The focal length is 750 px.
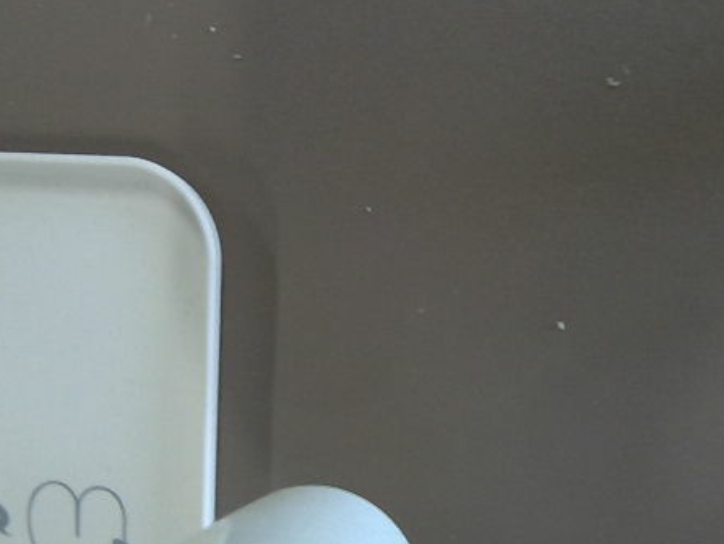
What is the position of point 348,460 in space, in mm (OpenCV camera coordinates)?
(-5, 64, 256)

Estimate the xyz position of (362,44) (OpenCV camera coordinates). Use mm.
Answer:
(0, -75, 248)

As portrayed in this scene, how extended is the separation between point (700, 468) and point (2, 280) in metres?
0.25

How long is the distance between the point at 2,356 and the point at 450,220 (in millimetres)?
177

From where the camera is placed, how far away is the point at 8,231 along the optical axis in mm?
282

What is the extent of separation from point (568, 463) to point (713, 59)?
13.1 cm

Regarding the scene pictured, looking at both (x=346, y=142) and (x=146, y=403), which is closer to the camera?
(x=346, y=142)

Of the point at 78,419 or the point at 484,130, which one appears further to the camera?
the point at 78,419

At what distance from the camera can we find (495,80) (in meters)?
0.24

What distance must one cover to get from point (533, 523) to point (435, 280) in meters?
0.09

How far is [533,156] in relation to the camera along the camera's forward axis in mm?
236

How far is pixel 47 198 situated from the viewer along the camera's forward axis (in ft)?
0.91

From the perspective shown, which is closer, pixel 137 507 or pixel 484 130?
pixel 484 130

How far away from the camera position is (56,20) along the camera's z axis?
0.27 meters

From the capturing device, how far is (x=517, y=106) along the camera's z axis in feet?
0.78

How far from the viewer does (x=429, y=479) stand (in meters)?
0.25

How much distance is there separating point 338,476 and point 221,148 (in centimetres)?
12.0

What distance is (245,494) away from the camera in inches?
10.45

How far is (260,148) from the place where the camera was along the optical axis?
25.8cm

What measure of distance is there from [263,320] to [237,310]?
0.033 feet

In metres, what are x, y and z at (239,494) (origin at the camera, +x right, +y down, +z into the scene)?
(-0.043, 0.079, 0.266)
